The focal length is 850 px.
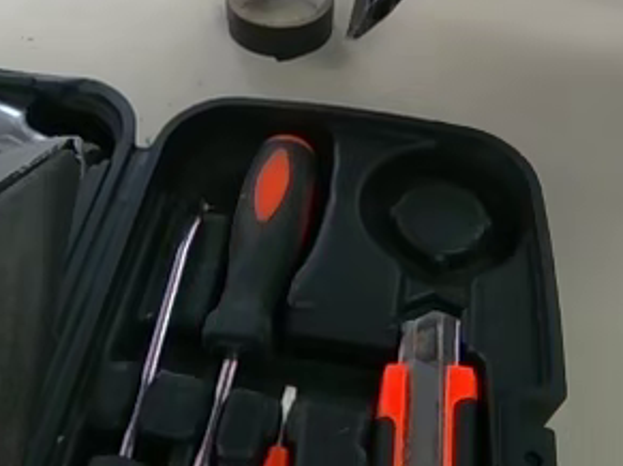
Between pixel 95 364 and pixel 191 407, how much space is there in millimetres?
32

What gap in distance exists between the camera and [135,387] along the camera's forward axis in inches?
9.97

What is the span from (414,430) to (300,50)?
183mm

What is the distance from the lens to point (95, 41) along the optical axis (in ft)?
1.23

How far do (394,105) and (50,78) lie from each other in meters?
0.14

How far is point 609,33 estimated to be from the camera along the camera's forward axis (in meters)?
0.38

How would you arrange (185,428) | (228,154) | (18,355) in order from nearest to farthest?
(18,355) → (185,428) → (228,154)

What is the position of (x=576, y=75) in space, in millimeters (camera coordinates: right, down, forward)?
(115, -68, 361)

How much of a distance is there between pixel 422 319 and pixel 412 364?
0.02 m

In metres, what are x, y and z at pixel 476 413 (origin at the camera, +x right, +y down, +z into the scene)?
(0.047, 0.051, 0.248)

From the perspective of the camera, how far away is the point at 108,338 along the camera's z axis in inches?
10.24

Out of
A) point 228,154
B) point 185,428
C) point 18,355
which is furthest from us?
point 228,154

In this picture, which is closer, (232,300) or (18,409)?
(18,409)

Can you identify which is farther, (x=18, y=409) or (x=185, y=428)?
(x=185, y=428)

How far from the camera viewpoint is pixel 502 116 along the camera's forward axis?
348 millimetres

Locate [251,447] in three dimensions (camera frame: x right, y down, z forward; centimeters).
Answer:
(-1.7, 5.9, 24.1)

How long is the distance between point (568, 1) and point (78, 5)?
0.759 ft

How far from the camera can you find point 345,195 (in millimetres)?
291

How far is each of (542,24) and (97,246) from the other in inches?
8.93

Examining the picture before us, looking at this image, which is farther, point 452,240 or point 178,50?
point 178,50

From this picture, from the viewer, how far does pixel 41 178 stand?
8.8 cm

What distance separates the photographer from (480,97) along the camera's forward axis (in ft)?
1.16

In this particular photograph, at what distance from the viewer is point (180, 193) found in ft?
0.98
